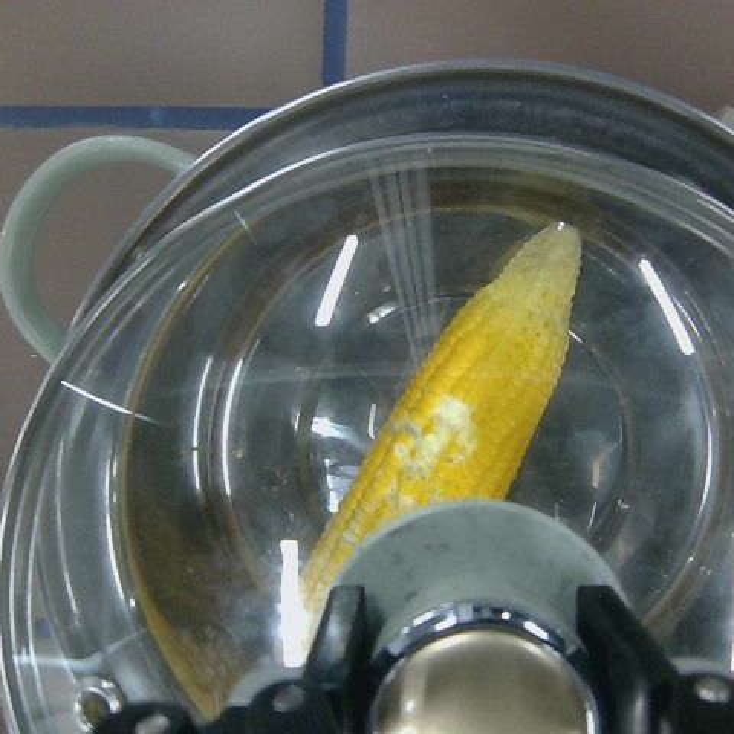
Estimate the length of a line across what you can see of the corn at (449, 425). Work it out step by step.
Physical span ~ 4.6 cm
Edge pixels: (401, 398), (519, 466)
Span in the image = sqrt((519 - 401)**2 + (466 - 398)**2) = 136 px
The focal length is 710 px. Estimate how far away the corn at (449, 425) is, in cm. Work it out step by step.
Distance = focal length * physical span / span in the image = 710 * 4.6 / 136 = 24.0 cm
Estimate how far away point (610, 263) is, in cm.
24.3
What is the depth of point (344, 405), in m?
0.275
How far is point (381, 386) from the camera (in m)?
0.273
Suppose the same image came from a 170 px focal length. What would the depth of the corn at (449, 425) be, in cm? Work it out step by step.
Distance = focal length * physical span / span in the image = 170 * 4.6 / 136 = 5.7 cm
